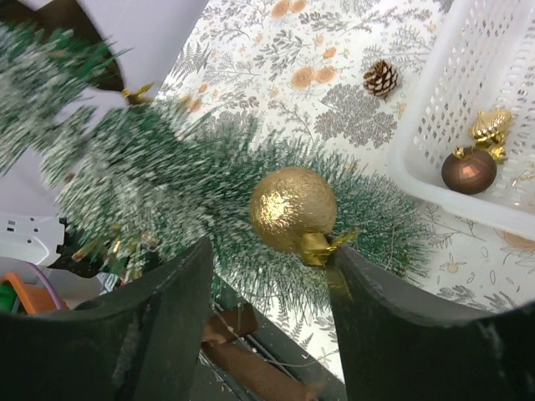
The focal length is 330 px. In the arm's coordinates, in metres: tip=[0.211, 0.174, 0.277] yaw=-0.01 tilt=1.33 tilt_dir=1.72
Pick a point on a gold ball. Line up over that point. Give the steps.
Gold ball: at (292, 200)
Spot straight below the gripper: (266, 246)
Error right in the image ≈ 0.015 m
Error up in the image ≈ 0.019 m
Image right, in the arm's axes = (cos(yaw), sin(yaw)) = (cos(-0.01), sin(-0.01)) = (1.000, -0.010)
Image up, in the arm's axes = (-sin(yaw), cos(yaw)) = (0.010, 1.000)
Move = error right × image right + error up × image up = 0.015 × (1.000, -0.010) + 0.019 × (0.010, 1.000) = (0.015, 0.019) m
Goal = tip + move = (0.211, 0.174) + (0.015, 0.019) = (0.226, 0.193) m
Length of the move = √(0.015² + 0.019²) = 0.024 m
Lined up to begin with (within 0.02 m)? 0.024 ≥ 0.02, so no
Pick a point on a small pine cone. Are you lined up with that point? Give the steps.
Small pine cone: at (381, 78)
Spot straight below the gripper: (266, 246)
Error right in the image ≈ 0.028 m
Error up in the image ≈ 0.262 m
Image right, in the arm's axes = (cos(yaw), sin(yaw)) = (cos(-0.01), sin(-0.01)) = (1.000, -0.010)
Image up, in the arm's axes = (-sin(yaw), cos(yaw)) = (0.010, 1.000)
Move = error right × image right + error up × image up = 0.028 × (1.000, -0.010) + 0.262 × (0.010, 1.000) = (0.031, 0.262) m
Goal = tip + move = (0.211, 0.174) + (0.031, 0.262) = (0.242, 0.436) m
Length of the move = √(0.031² + 0.262²) = 0.264 m
Lined up (within 0.02 m)? 0.264 ≥ 0.02, so no
